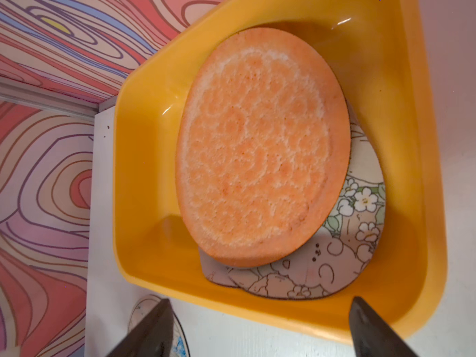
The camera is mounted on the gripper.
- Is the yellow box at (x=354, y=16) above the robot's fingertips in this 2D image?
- yes
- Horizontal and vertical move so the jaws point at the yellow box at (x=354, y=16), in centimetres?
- 7.7cm to the right, then 11.9cm up
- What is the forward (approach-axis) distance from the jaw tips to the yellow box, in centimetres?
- 18.2cm
